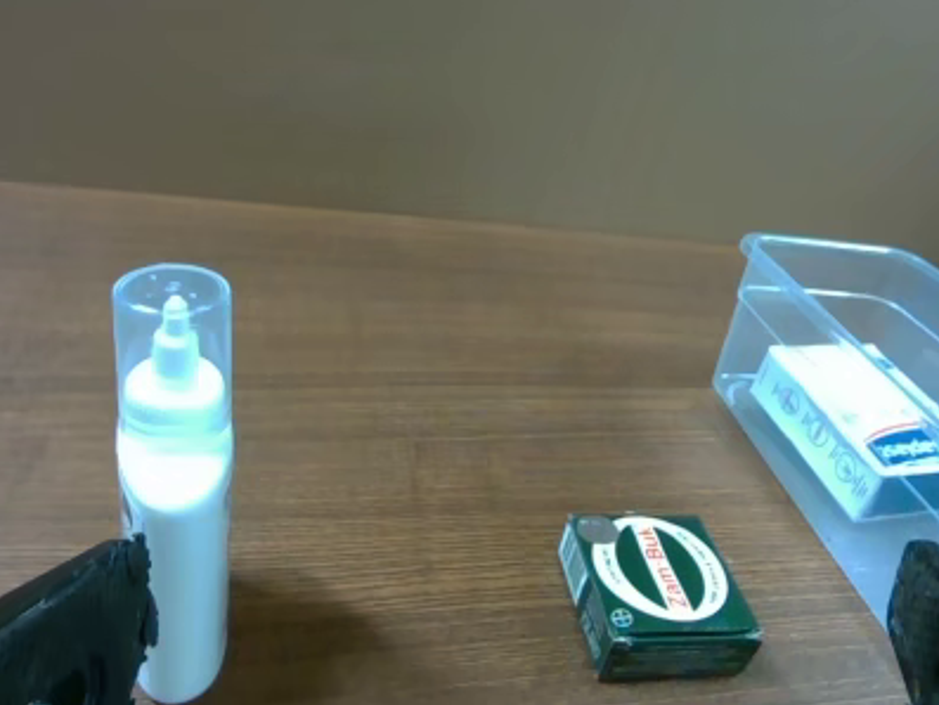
Q1. Was the camera aimed too far left to have the bottle at (176, 445) centred?
A1. no

Q2. If this image were projected onto a see-through screen, is the green box at (663, 613) on the left or right for viewers on the projector's side?
A2. right

